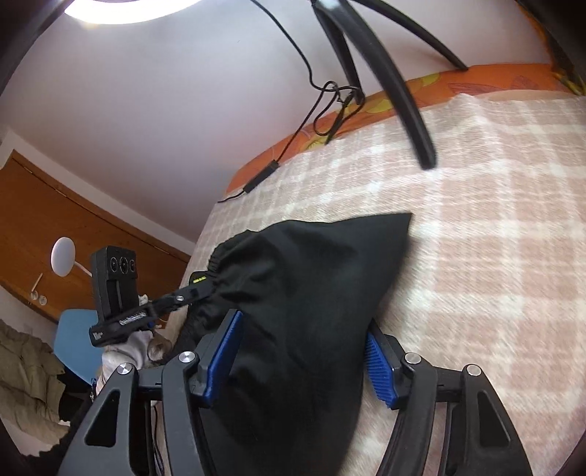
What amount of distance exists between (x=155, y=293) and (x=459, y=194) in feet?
5.09

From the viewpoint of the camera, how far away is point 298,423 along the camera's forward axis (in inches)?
4.28

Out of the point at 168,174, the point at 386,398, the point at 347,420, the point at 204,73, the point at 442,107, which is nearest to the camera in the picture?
the point at 386,398

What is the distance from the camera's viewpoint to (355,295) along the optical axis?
4.47 inches

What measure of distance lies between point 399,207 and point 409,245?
29 millimetres

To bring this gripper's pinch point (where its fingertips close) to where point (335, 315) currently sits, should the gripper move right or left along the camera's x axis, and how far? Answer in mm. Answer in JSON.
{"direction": "right", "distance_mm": 20}

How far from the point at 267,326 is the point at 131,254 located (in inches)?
9.50

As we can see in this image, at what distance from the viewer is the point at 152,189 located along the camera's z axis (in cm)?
80.9

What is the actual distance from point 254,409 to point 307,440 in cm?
4.6

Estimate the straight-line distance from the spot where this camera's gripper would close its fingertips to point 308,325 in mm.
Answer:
9

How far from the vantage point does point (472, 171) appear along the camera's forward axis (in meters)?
0.10

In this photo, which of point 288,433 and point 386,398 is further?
point 288,433

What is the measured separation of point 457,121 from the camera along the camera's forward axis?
11.4cm

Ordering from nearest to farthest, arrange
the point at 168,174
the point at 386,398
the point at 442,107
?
1. the point at 386,398
2. the point at 442,107
3. the point at 168,174

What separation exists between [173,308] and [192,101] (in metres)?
0.37

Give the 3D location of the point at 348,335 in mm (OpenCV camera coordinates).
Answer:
(27, 41, 107)

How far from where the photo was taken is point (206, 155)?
49.1 cm

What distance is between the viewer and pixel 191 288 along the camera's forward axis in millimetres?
217

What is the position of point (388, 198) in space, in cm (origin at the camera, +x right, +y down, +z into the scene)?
(6.3, -3.8, 14.2)

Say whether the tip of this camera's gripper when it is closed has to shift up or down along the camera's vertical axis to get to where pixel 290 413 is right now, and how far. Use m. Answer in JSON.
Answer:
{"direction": "down", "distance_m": 0.063}

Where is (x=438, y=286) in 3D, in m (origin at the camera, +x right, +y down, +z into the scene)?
(0.072, 0.016, 0.097)

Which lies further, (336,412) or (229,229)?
(229,229)

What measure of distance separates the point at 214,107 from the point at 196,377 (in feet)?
1.39

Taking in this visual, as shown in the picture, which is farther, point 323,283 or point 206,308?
point 206,308

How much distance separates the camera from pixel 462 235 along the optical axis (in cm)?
9.6

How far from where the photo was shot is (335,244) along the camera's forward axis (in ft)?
0.44

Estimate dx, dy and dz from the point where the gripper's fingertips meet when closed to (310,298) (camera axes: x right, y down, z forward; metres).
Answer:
(0.008, -0.009, 0.009)
